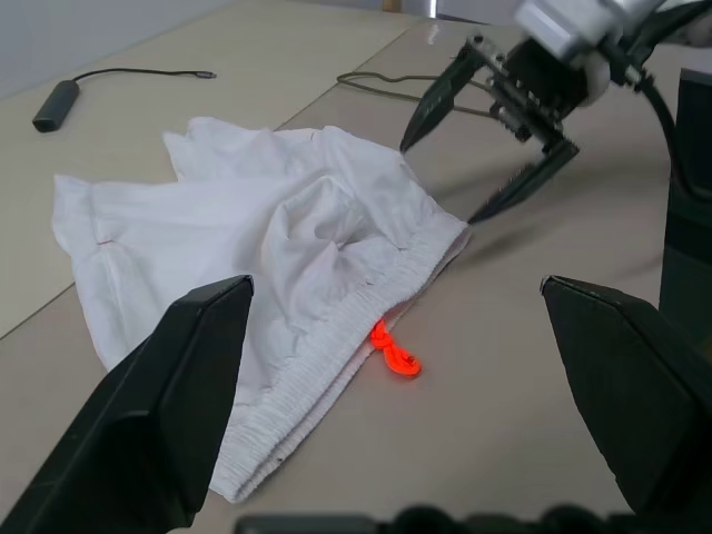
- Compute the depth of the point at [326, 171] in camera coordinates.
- Around 38.7 centimetres
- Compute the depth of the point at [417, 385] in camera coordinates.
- Around 24.6 centimetres
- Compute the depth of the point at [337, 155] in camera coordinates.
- Around 40.2 centimetres
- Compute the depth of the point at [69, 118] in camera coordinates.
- Around 52.1 centimetres
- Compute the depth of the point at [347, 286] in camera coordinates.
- Around 29.6 centimetres
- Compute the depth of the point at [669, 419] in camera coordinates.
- Around 6.2 centimetres
